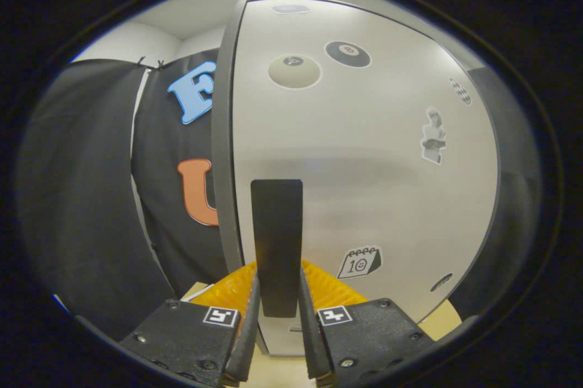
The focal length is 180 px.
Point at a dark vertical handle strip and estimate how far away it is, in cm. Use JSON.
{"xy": [277, 194], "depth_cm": 10.5}
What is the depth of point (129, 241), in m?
0.748
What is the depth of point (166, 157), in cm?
75.1
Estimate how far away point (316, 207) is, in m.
0.143
